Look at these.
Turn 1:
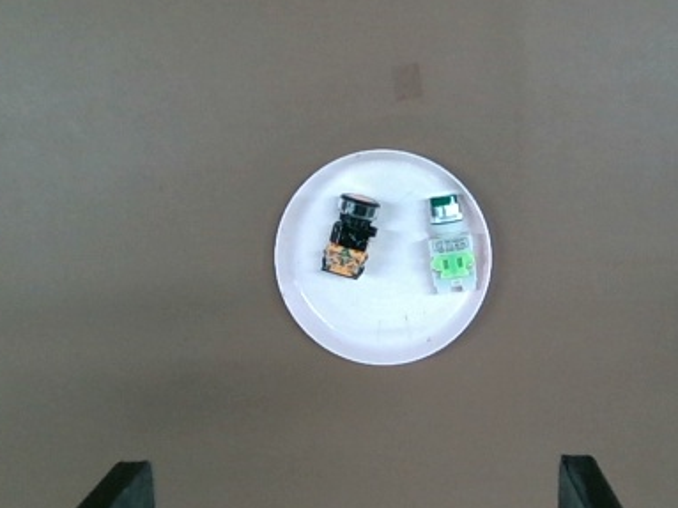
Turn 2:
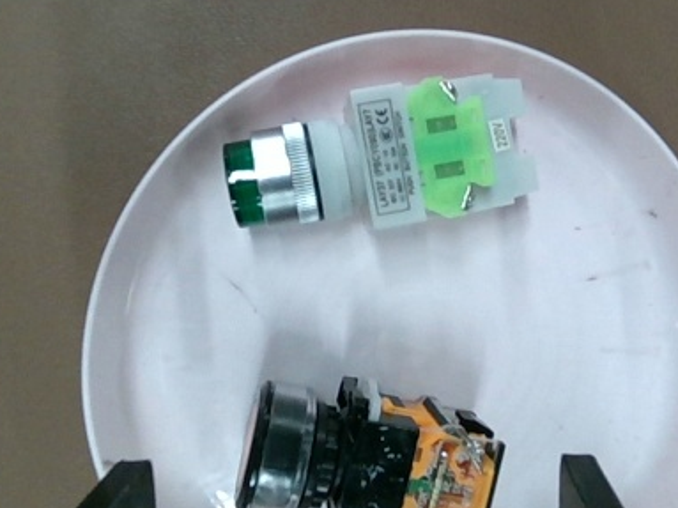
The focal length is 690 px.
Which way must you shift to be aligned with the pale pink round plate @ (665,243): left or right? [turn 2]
right
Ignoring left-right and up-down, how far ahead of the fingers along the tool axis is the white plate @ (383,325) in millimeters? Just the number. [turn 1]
434
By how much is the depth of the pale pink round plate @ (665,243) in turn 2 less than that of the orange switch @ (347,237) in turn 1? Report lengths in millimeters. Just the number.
361
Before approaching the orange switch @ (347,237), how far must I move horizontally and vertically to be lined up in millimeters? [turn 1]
left 37, up 7
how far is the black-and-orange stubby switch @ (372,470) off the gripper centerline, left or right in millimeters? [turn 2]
right 2
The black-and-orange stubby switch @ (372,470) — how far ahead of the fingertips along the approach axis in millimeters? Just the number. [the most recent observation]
13
